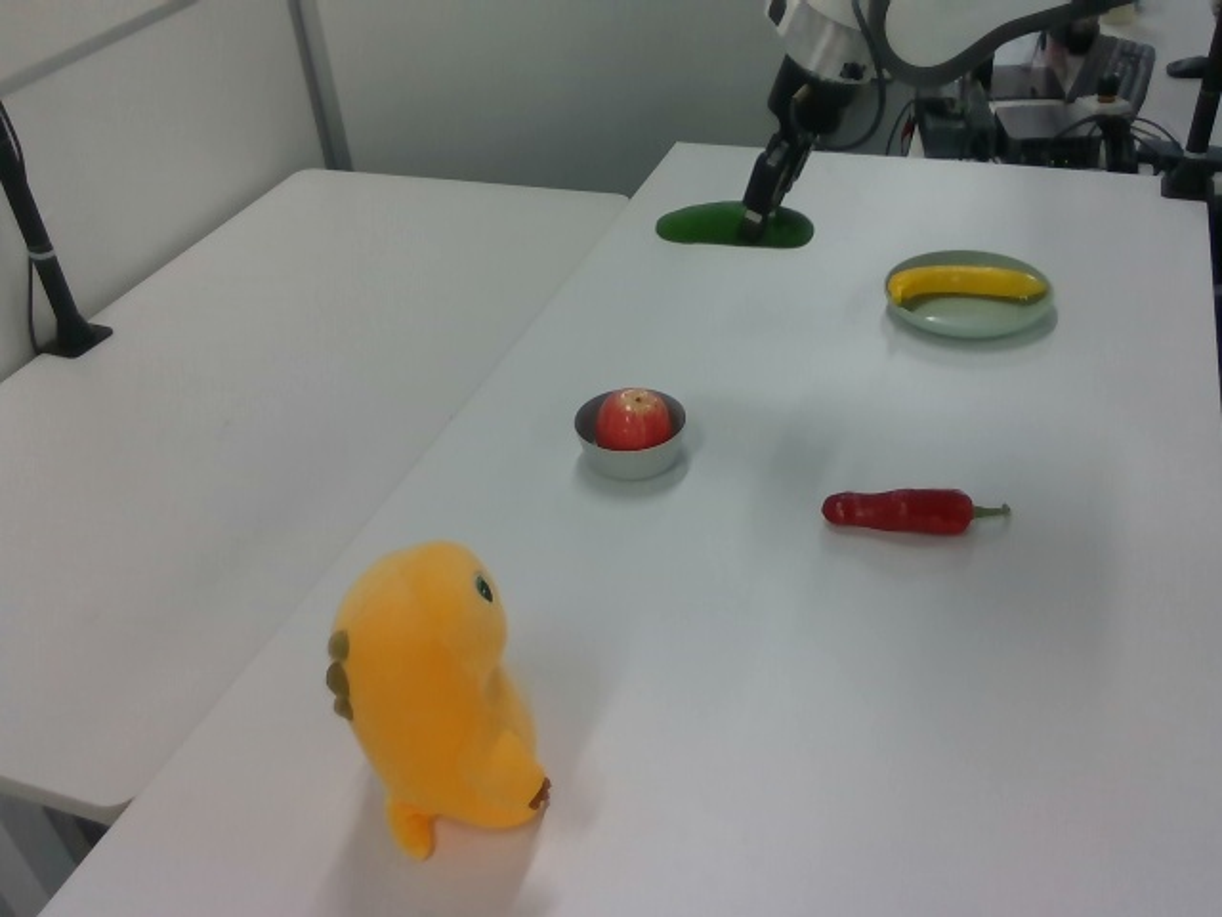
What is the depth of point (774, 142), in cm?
107.9
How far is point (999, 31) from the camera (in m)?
0.874
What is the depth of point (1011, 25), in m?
0.869
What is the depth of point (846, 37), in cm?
100.2
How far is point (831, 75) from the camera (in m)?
1.025
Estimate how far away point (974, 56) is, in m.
0.890
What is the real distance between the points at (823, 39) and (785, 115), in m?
0.080
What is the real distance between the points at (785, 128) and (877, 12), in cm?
17.4
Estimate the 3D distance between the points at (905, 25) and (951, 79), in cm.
5.8
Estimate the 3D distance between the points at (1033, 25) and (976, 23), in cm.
4.1
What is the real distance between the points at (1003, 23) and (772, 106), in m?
0.251
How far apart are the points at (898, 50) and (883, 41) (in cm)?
1.6
